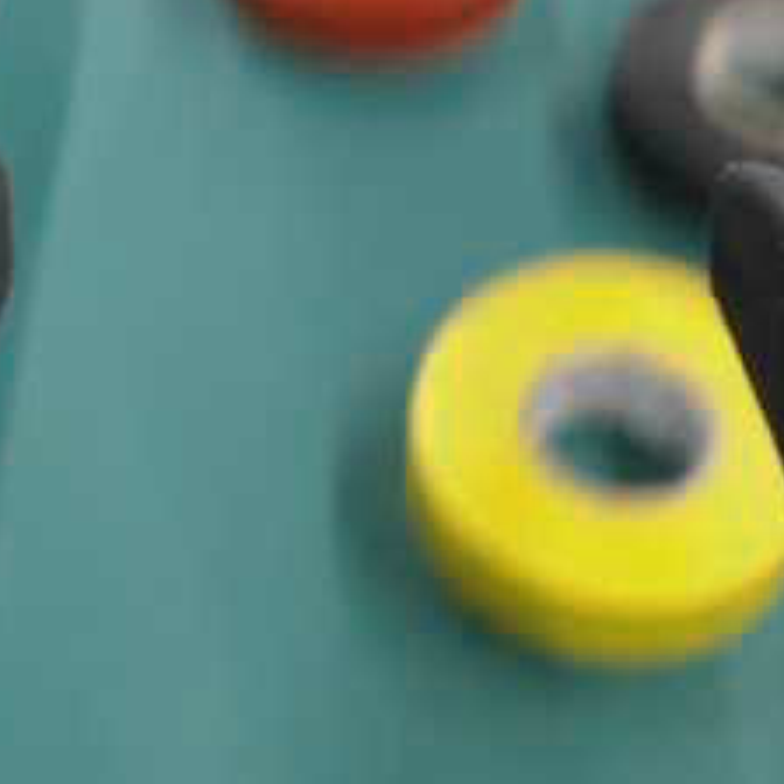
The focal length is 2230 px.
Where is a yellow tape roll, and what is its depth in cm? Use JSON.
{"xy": [624, 568], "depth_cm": 37.6}
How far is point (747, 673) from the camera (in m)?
0.384
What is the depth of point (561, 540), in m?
0.379
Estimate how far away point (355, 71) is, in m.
0.484
